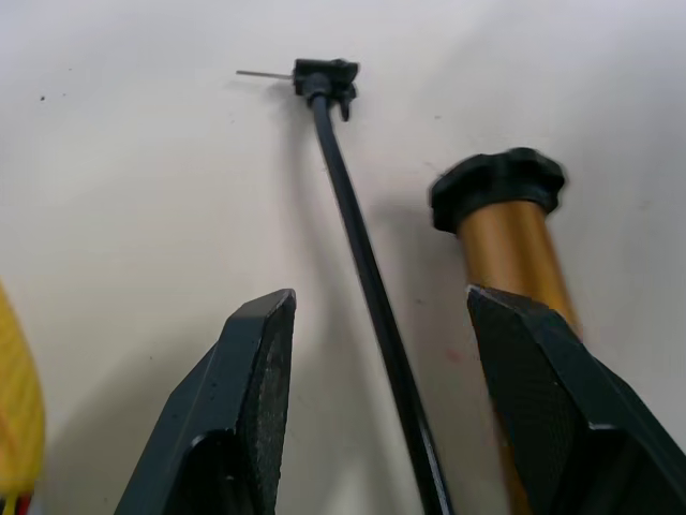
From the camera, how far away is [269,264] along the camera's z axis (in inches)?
5.79

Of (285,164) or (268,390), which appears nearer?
(268,390)

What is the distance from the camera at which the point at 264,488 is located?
2.59 inches

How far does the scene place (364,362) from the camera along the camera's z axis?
0.418 ft

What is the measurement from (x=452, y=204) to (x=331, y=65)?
94mm

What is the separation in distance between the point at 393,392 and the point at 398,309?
0.097 feet

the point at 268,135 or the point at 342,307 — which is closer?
the point at 342,307

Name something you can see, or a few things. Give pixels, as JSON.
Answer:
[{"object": "needle", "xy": [263, 74]}]

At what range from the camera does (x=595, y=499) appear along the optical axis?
0.061m

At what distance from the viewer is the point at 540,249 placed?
129 mm

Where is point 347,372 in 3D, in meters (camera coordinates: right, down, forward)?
(0.001, 0.034, 0.125)

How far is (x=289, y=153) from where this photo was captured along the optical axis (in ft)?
0.586

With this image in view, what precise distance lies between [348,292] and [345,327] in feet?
0.043

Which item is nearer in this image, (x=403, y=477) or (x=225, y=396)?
(x=225, y=396)

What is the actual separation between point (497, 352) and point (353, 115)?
14.3 cm

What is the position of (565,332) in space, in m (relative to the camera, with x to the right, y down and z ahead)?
(0.037, 0.012, 0.069)

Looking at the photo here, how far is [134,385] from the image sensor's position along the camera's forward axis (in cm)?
12.1

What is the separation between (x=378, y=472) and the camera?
0.111 meters
